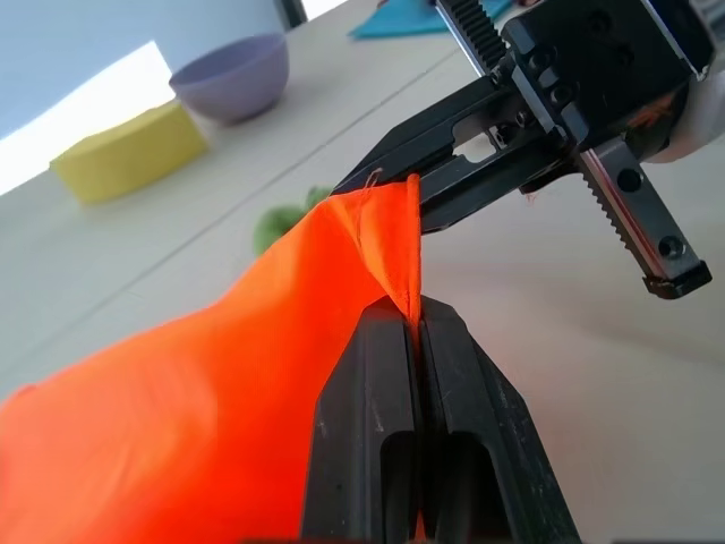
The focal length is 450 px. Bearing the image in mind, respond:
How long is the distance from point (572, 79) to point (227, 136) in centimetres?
39.1

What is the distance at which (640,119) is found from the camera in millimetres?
124

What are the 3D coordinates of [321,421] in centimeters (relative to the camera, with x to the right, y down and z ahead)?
(-0.6, 2.1, 6.3)

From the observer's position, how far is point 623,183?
12.3 centimetres

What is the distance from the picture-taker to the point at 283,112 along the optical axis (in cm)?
44.7

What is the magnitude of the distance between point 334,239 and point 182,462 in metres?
0.08

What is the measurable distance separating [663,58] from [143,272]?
0.987 ft

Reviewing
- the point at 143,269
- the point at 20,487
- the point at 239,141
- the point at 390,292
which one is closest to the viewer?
the point at 390,292

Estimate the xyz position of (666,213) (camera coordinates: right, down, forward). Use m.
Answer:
(0.085, -0.017, 0.122)

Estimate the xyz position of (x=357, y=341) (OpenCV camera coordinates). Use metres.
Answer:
(-0.001, 0.011, 0.076)

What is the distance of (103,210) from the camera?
40.7cm

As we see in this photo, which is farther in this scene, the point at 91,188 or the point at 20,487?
the point at 91,188

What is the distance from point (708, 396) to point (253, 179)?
315 millimetres

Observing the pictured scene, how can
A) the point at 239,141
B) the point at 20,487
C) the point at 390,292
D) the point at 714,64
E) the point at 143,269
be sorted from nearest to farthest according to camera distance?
1. the point at 390,292
2. the point at 714,64
3. the point at 20,487
4. the point at 143,269
5. the point at 239,141

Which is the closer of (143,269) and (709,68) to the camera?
(709,68)

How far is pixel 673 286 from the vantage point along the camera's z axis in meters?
0.13

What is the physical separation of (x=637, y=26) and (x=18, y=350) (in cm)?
35.1

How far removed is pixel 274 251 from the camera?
133 mm

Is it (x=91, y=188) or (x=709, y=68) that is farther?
(x=91, y=188)

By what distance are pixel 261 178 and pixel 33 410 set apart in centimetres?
22.8

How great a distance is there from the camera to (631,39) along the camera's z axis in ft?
0.38

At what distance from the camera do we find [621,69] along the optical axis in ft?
0.39

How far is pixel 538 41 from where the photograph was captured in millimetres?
120
